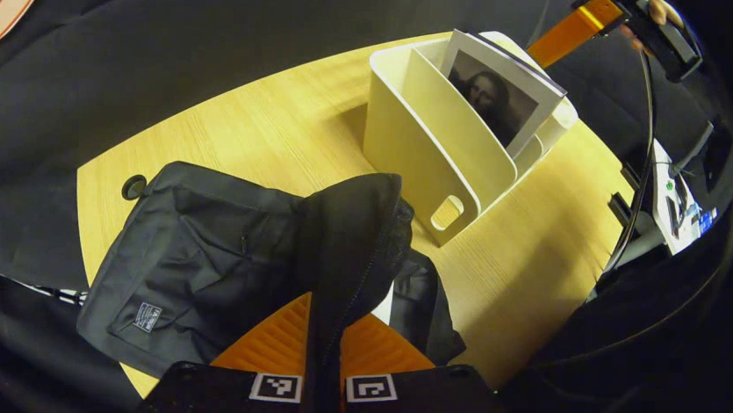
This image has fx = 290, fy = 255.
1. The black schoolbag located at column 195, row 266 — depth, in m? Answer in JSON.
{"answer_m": 0.291}
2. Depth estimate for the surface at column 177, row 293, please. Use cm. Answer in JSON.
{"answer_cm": 26.5}
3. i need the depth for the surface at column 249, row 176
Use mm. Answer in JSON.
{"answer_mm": 426}
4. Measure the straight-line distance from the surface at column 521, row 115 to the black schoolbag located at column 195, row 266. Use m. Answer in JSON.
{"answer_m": 0.495}
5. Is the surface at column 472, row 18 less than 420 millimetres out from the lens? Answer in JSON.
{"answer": false}
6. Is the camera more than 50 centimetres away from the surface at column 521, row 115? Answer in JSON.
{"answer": false}
